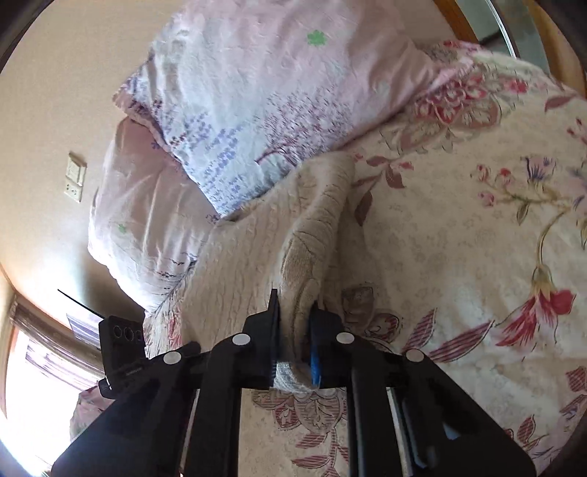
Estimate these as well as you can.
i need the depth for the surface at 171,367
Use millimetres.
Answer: 61
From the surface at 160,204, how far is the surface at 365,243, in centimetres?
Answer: 39.0
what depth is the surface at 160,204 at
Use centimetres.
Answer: 38.8
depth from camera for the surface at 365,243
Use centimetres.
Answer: 17.9
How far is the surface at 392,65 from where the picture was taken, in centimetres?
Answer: 18.5
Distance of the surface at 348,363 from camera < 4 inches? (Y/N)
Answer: Y.
